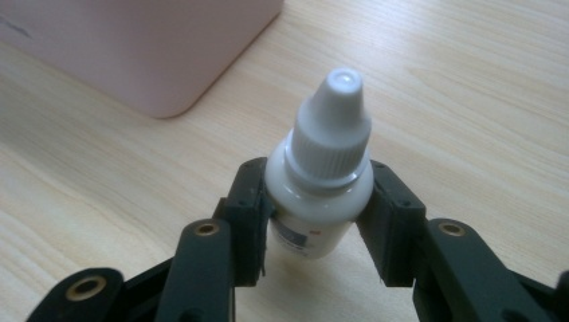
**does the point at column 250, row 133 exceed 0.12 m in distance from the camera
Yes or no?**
Yes

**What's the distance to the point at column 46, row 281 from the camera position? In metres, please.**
0.128 m

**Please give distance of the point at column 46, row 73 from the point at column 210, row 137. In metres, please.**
0.121 m

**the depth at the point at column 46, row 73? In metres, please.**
0.187 m

